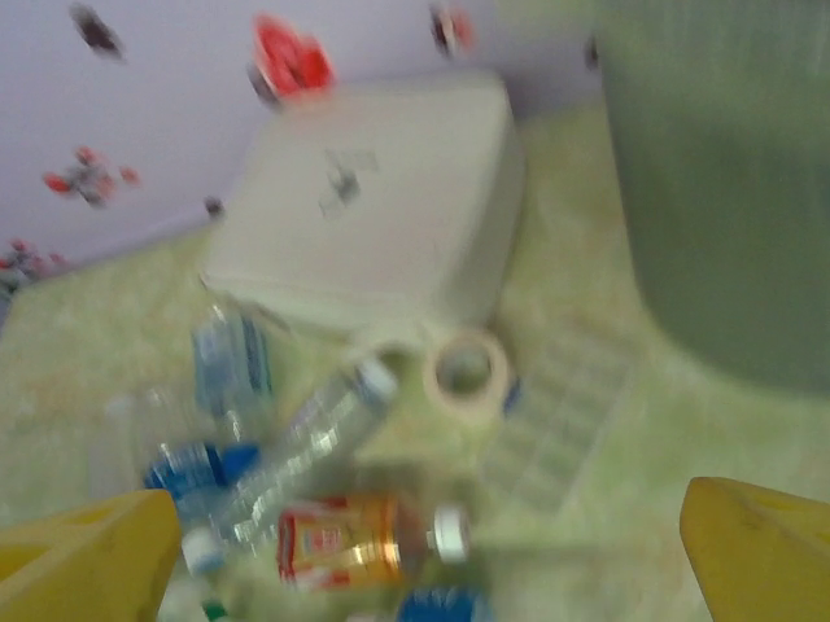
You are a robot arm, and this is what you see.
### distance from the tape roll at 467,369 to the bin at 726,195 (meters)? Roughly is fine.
Just about 0.23 m.

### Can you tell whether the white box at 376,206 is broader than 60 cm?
No

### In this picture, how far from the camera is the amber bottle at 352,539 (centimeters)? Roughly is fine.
Somewhere near 33 cm.

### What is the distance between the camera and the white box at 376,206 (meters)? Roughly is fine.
Close to 0.40 m.

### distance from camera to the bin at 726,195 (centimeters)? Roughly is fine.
Estimated at 19 cm.

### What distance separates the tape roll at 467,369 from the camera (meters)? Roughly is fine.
Roughly 0.38 m.

